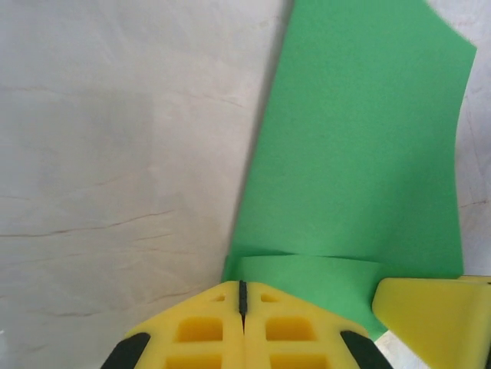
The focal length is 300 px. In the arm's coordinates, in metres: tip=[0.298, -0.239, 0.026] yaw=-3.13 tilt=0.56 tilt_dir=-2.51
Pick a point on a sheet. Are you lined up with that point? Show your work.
Sheet: at (360, 154)
Where the gripper would land: (233, 289)
Error right in the image ~ 0.053 m
Error up in the image ~ 0.043 m
Image right, in the arm's axes = (cos(yaw), sin(yaw)) = (cos(-3.13), sin(-3.13)) = (-1.000, -0.012)
Image up, in the arm's axes = (-sin(yaw), cos(yaw)) = (0.012, -1.000)
Move = error right * image right + error up * image up = 0.053 * (-1.000, -0.012) + 0.043 * (0.012, -1.000) = (-0.052, -0.044) m
Goal = tip + move = (0.298, -0.239) + (-0.052, -0.044) = (0.246, -0.283) m
Distance to move = sqrt((-0.052)**2 + (-0.044)**2) = 0.068 m
Lined up (within 0.02 m)? 0.068 >= 0.02, so no
